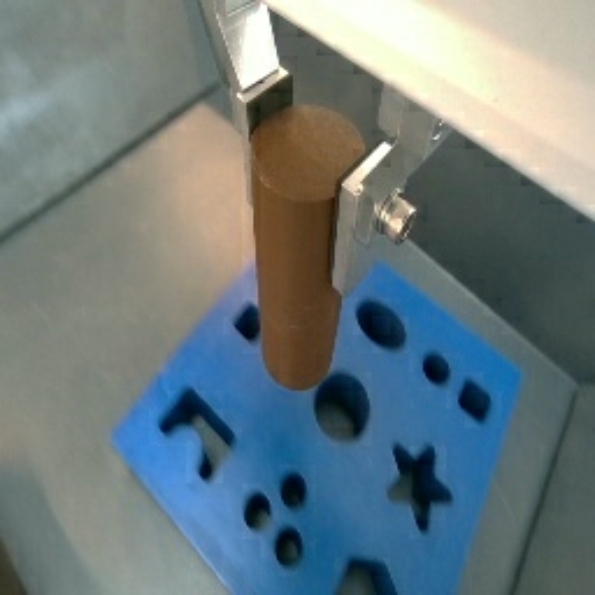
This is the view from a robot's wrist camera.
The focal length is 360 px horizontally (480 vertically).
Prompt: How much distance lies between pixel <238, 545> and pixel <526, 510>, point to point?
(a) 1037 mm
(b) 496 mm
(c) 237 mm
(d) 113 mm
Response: (c) 237 mm

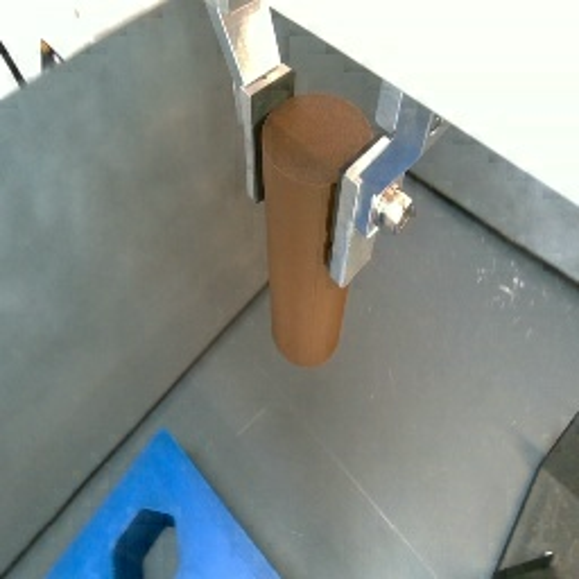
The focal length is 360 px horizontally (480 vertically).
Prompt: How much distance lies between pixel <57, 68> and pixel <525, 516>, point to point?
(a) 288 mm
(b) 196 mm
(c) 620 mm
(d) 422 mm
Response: (d) 422 mm

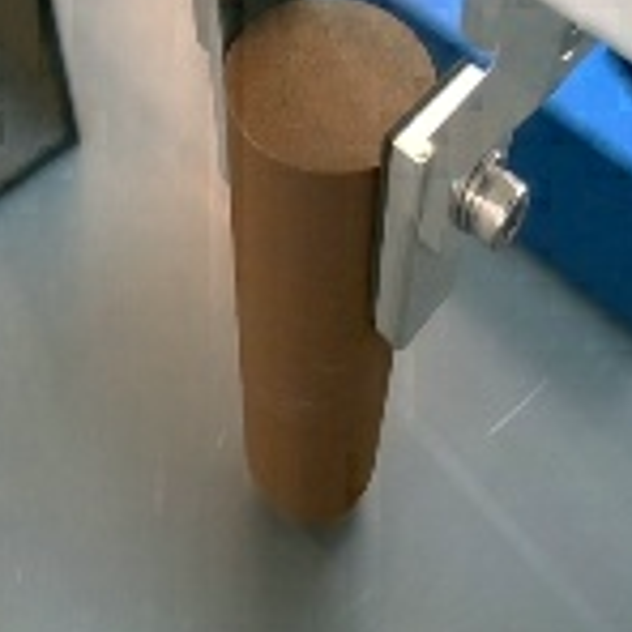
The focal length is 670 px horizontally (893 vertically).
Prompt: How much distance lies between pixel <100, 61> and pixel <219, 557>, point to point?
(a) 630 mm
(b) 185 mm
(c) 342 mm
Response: (b) 185 mm

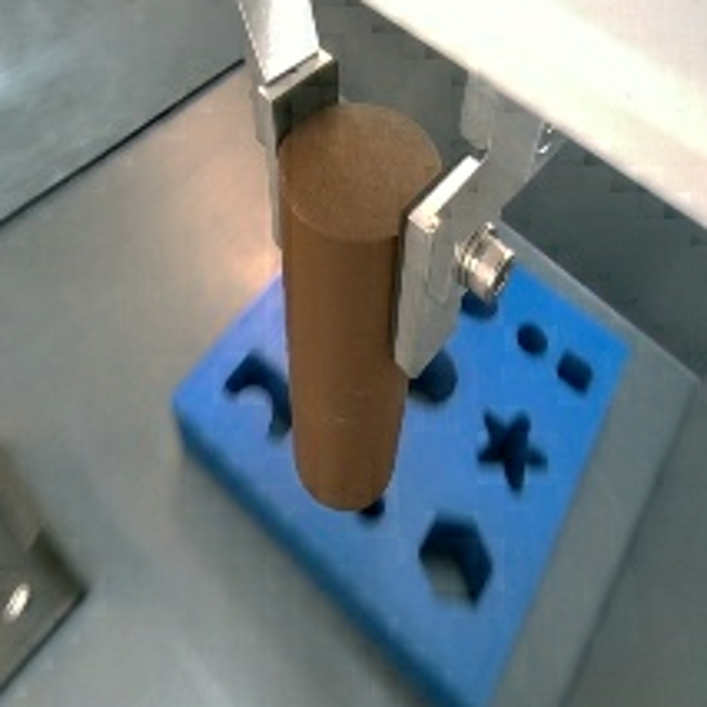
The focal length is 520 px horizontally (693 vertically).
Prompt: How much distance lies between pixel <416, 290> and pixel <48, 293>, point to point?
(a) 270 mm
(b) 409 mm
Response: (b) 409 mm

